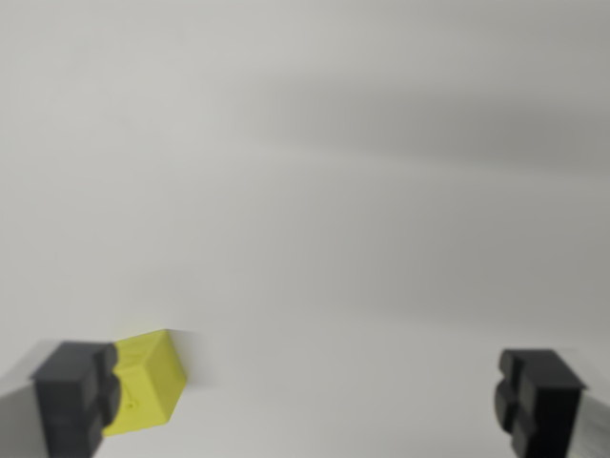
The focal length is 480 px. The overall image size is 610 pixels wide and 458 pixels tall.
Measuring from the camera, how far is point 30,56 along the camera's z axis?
0.348 metres

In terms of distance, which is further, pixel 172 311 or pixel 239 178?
pixel 172 311

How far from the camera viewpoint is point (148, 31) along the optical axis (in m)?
0.343

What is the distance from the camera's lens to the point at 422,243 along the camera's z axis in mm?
389

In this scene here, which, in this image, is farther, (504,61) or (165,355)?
(165,355)

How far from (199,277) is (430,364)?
21.2cm

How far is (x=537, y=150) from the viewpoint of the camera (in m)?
0.367

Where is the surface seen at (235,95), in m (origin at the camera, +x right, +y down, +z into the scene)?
(-0.056, -0.099, 0.356)

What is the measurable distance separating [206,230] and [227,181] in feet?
0.143

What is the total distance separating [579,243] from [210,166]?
0.981 ft

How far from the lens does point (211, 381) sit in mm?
427

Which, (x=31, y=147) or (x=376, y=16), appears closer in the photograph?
(x=376, y=16)

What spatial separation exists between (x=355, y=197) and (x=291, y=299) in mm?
102

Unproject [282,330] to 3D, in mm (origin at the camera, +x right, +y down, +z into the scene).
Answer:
(-26, 85, 412)

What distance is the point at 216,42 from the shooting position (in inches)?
13.58

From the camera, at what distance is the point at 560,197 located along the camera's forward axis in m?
0.378

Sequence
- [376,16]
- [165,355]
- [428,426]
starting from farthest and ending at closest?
[428,426], [165,355], [376,16]

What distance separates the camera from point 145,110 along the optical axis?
359 mm

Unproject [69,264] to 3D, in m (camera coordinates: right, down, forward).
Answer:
(-0.198, 0.028, 0.395)

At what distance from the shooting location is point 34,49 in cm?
34.7

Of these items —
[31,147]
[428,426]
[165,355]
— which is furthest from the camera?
[428,426]

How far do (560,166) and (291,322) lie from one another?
24.6cm

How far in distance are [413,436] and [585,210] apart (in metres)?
0.246
